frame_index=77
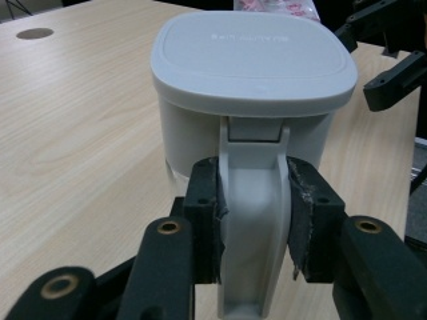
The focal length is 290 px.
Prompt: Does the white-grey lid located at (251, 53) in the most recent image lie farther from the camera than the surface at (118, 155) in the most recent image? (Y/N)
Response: N

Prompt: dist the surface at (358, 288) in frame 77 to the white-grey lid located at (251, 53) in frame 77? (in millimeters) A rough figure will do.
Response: 73

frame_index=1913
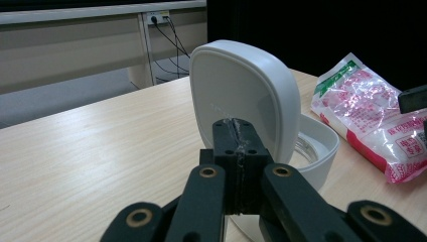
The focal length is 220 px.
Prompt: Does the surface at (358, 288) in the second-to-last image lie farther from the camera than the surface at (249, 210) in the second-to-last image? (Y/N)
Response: N

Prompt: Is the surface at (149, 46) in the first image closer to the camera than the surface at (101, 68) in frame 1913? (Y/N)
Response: Y

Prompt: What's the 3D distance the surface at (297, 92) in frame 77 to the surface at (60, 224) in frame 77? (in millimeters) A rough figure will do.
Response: 166

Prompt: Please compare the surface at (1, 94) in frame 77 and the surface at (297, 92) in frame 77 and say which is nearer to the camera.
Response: surface at (297, 92) in frame 77

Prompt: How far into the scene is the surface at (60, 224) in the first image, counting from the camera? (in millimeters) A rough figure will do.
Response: 181

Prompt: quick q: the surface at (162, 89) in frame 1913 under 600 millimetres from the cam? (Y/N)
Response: Y

